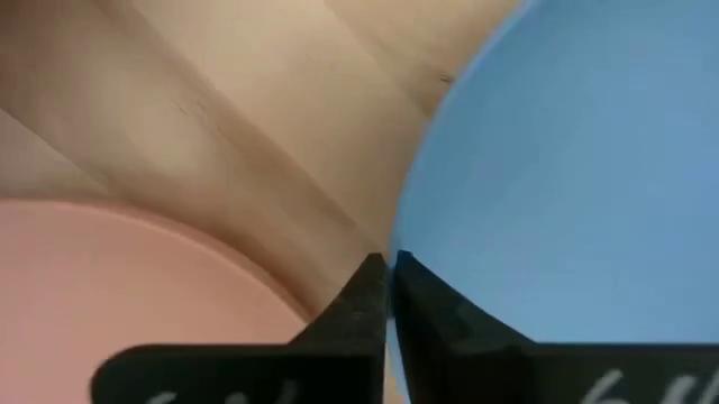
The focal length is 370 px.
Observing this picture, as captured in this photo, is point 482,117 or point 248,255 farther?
point 248,255

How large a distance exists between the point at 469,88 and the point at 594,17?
0.130ft

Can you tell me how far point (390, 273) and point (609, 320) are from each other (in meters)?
0.104

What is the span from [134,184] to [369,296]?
90 mm

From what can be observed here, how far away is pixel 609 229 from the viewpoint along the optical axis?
0.415 ft

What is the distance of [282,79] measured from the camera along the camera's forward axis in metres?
0.109

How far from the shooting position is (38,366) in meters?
0.139

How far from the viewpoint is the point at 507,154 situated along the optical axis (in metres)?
0.113

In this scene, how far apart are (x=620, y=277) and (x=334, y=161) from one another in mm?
114

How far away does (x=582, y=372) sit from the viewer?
3.6 centimetres

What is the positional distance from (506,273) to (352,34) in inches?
3.66

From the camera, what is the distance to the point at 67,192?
11.8cm

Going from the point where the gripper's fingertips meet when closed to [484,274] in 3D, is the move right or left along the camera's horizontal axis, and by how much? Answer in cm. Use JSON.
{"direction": "right", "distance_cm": 3.3}

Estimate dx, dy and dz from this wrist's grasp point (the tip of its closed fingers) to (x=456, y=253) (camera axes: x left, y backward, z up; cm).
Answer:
(-2.2, -1.1, 0.3)

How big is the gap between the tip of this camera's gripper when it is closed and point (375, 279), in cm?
2.4

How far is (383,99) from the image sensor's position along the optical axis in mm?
112

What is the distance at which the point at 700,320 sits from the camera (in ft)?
0.470

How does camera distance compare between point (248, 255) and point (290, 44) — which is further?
point (248, 255)

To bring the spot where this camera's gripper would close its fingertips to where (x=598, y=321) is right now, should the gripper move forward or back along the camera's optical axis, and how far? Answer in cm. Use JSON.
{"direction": "forward", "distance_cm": 3.0}

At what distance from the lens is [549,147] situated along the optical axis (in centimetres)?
11.4

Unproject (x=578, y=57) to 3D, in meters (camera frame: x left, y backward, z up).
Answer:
(-0.063, -0.105, 0.042)

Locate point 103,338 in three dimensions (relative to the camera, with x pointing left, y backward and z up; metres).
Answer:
(0.095, -0.135, -0.050)

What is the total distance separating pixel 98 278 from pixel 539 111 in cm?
15.5

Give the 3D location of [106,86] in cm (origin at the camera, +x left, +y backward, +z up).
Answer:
(7.5, -10.8, 3.5)
